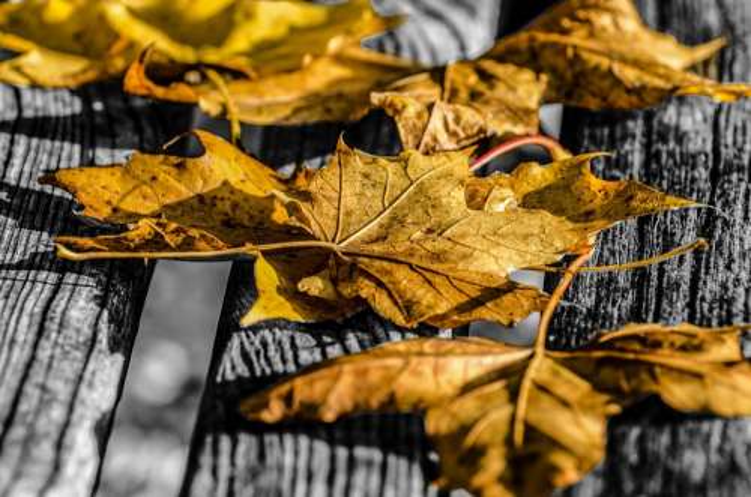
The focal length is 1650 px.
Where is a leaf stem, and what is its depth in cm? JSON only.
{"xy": [194, 253], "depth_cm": 32.6}
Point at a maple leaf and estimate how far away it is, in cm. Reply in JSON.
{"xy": [359, 227], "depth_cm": 33.6}
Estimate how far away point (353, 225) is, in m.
0.337
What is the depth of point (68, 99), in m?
0.413
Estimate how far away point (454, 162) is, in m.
0.342
